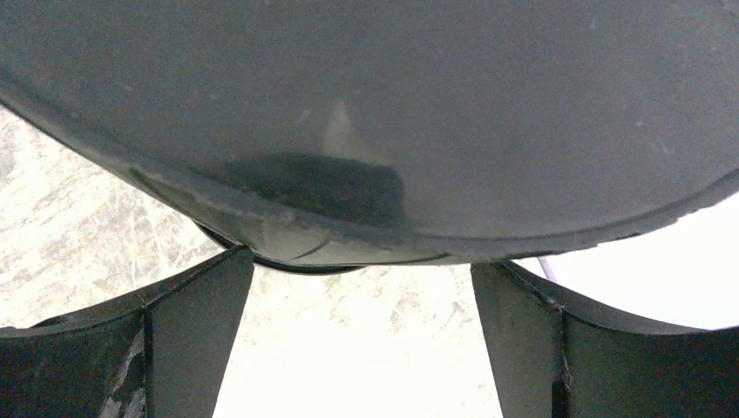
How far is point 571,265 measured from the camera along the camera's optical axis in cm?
36.0

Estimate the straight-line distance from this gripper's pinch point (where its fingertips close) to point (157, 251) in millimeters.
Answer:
207

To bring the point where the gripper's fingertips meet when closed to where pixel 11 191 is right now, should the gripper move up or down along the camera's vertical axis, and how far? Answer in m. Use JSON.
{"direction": "up", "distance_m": 0.030}

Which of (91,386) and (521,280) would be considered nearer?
(91,386)

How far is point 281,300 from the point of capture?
300 millimetres

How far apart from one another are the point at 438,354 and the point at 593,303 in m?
0.260

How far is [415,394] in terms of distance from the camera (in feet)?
1.047

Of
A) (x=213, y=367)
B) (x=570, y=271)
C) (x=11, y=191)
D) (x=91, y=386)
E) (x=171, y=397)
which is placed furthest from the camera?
(x=570, y=271)

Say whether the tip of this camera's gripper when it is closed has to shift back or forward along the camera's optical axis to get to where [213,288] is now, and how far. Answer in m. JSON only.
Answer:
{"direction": "back", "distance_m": 0.034}

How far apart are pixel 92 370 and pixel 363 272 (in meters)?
0.255

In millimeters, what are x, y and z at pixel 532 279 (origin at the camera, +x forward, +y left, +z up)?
(105, -44, -20)

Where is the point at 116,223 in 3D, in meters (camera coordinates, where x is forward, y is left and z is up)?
(0.277, 0.192, -0.012)

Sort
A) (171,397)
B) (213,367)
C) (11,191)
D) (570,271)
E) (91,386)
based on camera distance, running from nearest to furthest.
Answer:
1. (91,386)
2. (171,397)
3. (213,367)
4. (11,191)
5. (570,271)

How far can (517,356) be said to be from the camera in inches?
4.02

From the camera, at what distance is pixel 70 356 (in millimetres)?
62

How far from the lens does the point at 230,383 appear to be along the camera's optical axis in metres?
0.286

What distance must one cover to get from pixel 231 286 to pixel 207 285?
17 millimetres

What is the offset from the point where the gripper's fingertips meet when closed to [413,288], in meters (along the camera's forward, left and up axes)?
(0.177, -0.038, -0.052)

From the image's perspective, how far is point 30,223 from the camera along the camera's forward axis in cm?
26.4

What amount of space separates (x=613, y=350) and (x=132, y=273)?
30.8 centimetres

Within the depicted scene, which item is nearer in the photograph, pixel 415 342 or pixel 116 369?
pixel 116 369

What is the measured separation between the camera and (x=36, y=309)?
261 millimetres

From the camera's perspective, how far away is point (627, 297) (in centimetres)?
36.6

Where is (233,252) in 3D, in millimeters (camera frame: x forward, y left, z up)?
(134, 51, -16)

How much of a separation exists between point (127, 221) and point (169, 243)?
0.110ft

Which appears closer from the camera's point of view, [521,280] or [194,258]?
[521,280]

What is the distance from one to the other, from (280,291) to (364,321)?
0.242 feet
